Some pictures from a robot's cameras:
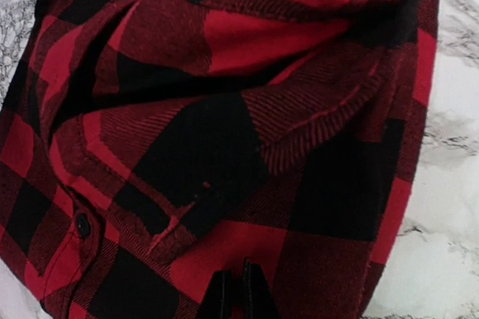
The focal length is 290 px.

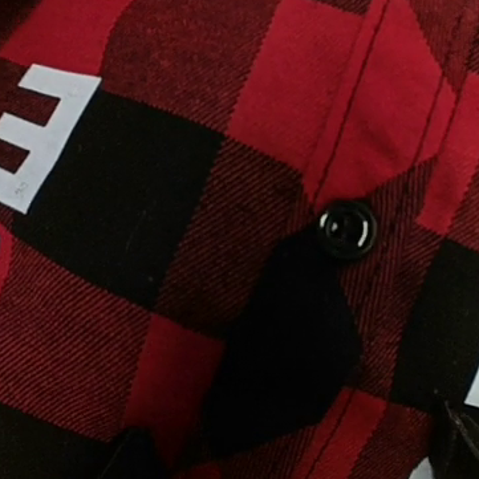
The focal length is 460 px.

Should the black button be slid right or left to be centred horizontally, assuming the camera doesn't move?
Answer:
Left
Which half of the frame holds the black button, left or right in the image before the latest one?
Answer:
Left
